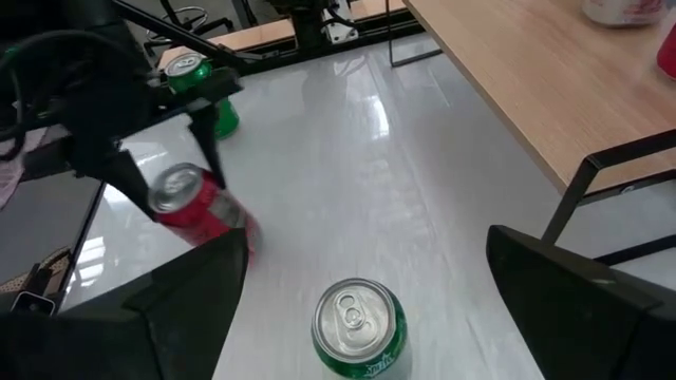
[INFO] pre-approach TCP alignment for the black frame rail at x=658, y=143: Right 171 mm and up 14 mm
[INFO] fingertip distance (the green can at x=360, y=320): 130 mm
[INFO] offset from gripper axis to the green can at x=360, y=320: Right 5 mm and down 101 mm
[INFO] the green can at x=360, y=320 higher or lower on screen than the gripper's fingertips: Lower
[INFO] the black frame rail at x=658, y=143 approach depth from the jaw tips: 93 mm
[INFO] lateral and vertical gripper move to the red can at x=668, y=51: Right 238 mm and up 64 mm
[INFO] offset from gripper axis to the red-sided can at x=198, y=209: Left 132 mm and down 66 mm
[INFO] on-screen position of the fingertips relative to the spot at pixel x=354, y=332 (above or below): Above
